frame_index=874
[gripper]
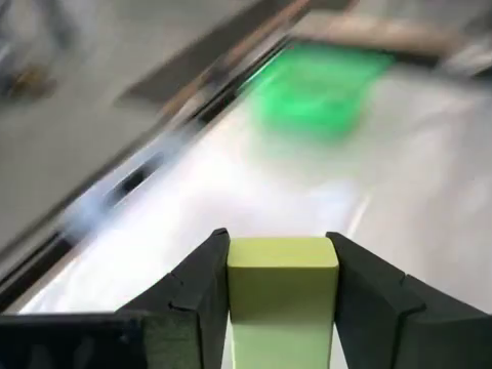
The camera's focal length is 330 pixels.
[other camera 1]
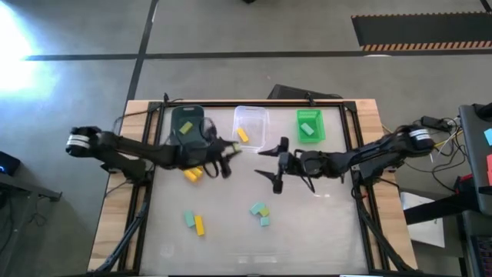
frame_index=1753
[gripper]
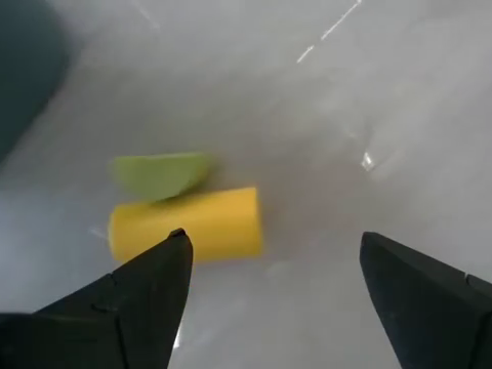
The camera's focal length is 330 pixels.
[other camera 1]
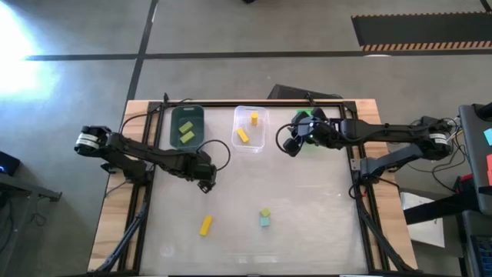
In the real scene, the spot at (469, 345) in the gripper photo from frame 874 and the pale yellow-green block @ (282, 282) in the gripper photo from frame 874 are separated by 0.05 m, point to point.
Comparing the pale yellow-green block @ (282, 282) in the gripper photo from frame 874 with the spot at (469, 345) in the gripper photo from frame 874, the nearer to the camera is the spot at (469, 345) in the gripper photo from frame 874.
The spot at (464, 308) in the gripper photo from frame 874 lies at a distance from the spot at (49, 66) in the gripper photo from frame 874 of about 3.52 m.
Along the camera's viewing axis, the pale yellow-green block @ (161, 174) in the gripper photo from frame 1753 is 0.14 m out.
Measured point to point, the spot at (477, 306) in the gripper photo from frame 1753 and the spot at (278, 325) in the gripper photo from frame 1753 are 0.12 m apart.
